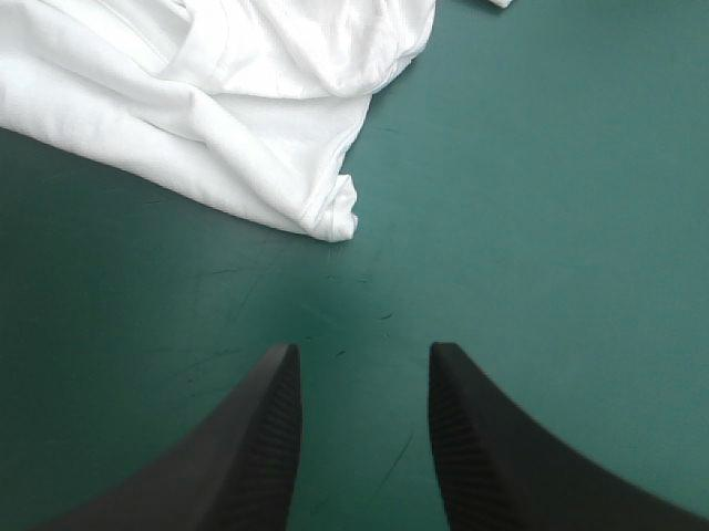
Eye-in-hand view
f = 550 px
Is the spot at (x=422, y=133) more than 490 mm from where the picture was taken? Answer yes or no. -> No.
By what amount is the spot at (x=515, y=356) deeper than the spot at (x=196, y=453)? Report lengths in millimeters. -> 227 mm.
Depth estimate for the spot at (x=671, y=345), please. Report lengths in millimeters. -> 311 mm.
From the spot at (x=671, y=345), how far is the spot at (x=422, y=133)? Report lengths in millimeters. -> 184 mm.
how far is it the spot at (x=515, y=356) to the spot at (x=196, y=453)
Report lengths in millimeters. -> 256 mm.
